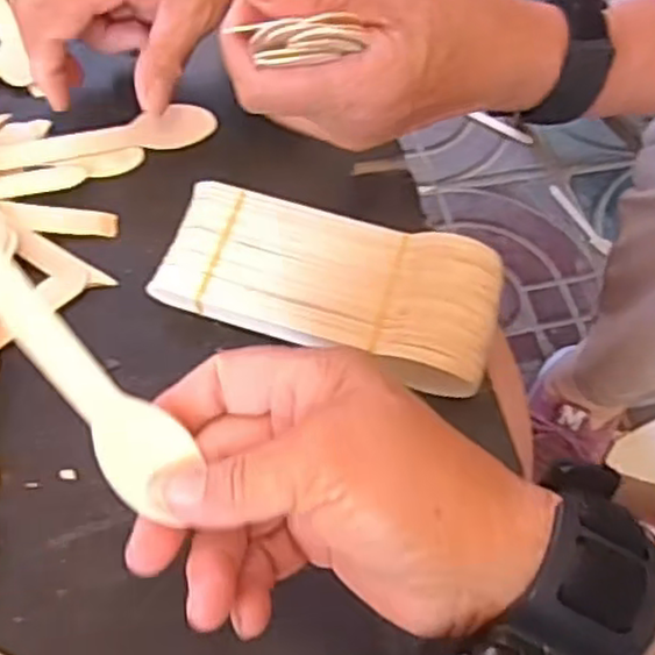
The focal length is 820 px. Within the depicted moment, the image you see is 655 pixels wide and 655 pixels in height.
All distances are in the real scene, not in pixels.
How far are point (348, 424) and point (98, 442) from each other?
86 mm

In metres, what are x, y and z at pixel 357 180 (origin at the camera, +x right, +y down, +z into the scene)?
(0.017, -0.082, 0.457)

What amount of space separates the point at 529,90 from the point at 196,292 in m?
0.176

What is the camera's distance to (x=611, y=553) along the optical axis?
9.13 inches

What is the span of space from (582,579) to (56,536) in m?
0.211

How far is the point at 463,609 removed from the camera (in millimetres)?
245

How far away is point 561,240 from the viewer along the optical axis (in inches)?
41.77

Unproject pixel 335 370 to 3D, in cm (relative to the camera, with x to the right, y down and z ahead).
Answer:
(0.3, 1.4, 26.2)

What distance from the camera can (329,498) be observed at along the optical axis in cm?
23.5

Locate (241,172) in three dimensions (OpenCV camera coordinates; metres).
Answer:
(-0.048, -0.085, 0.448)

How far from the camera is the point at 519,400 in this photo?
696 mm

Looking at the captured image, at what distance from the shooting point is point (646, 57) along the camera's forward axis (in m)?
0.369

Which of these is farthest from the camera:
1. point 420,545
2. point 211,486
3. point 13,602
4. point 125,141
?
point 125,141

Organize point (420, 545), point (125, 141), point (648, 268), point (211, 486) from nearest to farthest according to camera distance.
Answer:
point (420, 545)
point (211, 486)
point (125, 141)
point (648, 268)

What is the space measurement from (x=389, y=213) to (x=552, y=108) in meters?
0.113

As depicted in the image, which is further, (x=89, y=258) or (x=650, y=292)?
(x=650, y=292)

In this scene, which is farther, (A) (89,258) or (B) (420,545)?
(A) (89,258)

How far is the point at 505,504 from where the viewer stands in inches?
9.37

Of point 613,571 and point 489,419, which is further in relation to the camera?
point 489,419

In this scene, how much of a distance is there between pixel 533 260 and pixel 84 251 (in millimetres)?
739

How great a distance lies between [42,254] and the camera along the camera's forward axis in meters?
0.397

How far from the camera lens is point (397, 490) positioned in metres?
0.231

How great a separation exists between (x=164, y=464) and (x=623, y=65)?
10.37 inches
